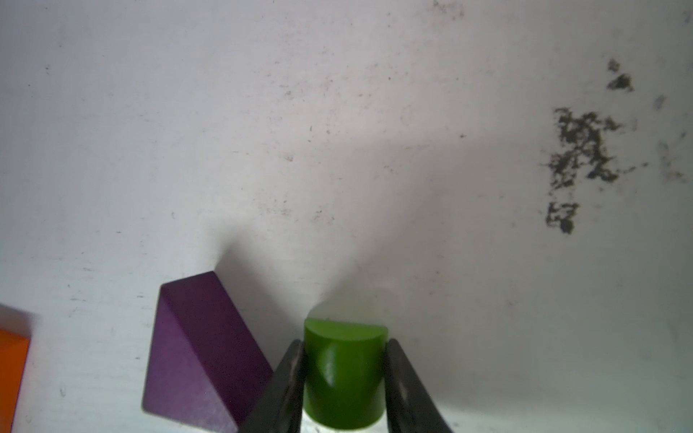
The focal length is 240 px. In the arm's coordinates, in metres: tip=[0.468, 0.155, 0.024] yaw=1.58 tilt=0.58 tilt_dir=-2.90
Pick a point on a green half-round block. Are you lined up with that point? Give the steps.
Green half-round block: pixel (344, 382)
Going straight down, the gripper lands at: (346, 353)
Error right in the picture ≈ 0.001 m
Error up in the picture ≈ -0.005 m
Picture right, in the arm's axes = (cos(yaw), sin(yaw)) = (cos(1.58), sin(1.58)) = (-0.009, 1.000)
Picture up, in the arm's axes = (-sin(yaw), cos(yaw)) = (-1.000, -0.009)
Move = error right × picture right + error up × picture up = 0.001 × (-0.009, 1.000) + (-0.005) × (-1.000, -0.009) = (0.005, 0.001) m
New position = tip + move = (0.468, 0.155) + (0.005, 0.001) = (0.473, 0.156) m
Distance to move = √(0.005² + 0.001²) = 0.005 m
Lined up (within 0.02 m)? 0.005 < 0.02, so yes
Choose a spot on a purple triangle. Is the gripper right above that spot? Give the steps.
Purple triangle: pixel (197, 355)
Going straight down, the gripper lands at: (346, 353)
Error right in the picture ≈ -0.049 m
Error up in the picture ≈ 0.004 m
Picture right, in the arm's axes = (cos(yaw), sin(yaw)) = (cos(1.58), sin(1.58)) = (-0.009, 1.000)
Picture up, in the arm's axes = (-sin(yaw), cos(yaw)) = (-1.000, -0.009)
Move = error right × picture right + error up × picture up = -0.049 × (-0.009, 1.000) + 0.004 × (-1.000, -0.009) = (-0.004, -0.049) m
New position = tip + move = (0.468, 0.155) + (-0.004, -0.049) = (0.464, 0.106) m
Distance to move = √((-0.004)² + (-0.049)²) = 0.049 m
Lined up (within 0.02 m)? 0.049 ≥ 0.02, so no
